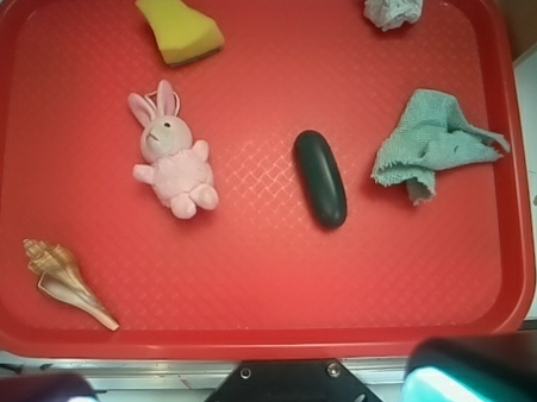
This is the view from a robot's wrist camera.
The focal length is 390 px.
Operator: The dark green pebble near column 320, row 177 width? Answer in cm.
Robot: 2.4 centimetres
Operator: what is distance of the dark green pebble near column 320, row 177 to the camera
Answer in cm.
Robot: 26.4 centimetres
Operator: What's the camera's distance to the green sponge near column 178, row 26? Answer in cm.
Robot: 27.1 centimetres
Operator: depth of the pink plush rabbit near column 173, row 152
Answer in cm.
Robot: 25.2 centimetres
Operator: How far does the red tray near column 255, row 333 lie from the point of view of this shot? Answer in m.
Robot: 0.269 metres
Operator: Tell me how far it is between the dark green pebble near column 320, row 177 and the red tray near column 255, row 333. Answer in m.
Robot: 0.115 metres
